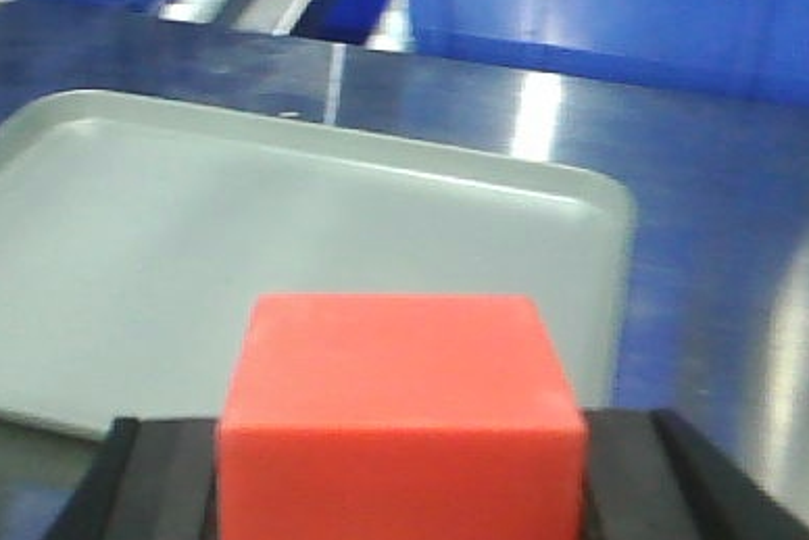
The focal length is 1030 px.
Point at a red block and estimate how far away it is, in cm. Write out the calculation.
Pixel: (397, 501)
Edge pixels: (217, 510), (580, 510)
Apparent size = 580 - 217 = 363 px
Real size ≈ 3.2 cm
Distance from the camera = focal length × real size / apparent size = 1030 × 3.2 / 363 = 9.1 cm
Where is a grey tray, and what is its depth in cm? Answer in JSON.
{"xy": [207, 263], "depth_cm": 50.0}
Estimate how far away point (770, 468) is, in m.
0.407
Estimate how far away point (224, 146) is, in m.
0.578
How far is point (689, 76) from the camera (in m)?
0.659
